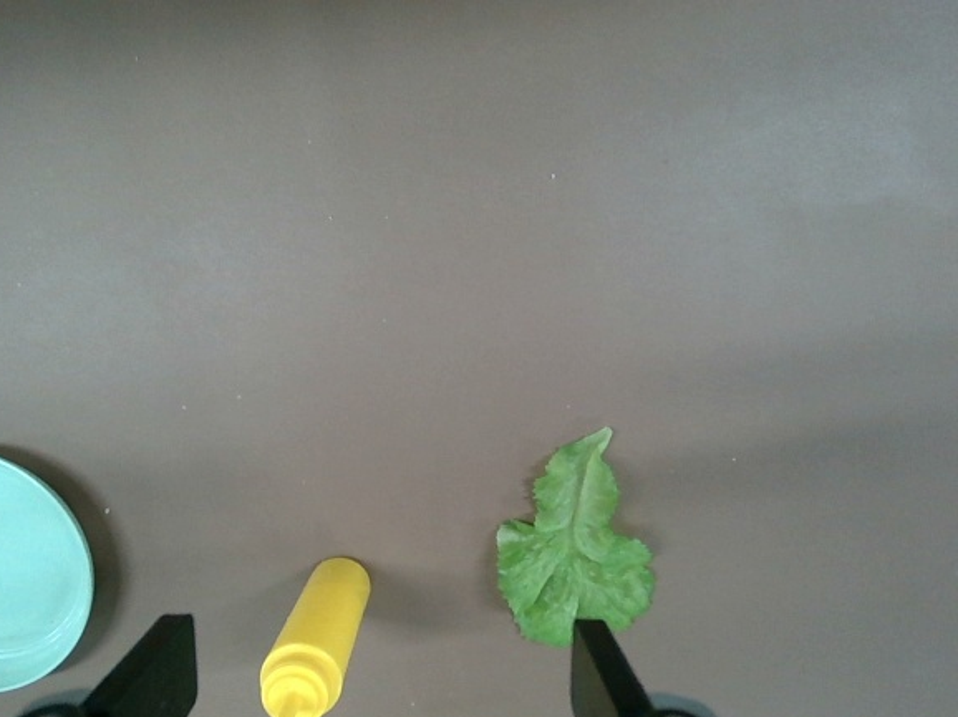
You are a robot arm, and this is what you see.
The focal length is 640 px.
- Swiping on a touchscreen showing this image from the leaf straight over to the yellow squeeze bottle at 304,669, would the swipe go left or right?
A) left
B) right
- A
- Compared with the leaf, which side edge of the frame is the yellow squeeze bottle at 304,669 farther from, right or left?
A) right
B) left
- A
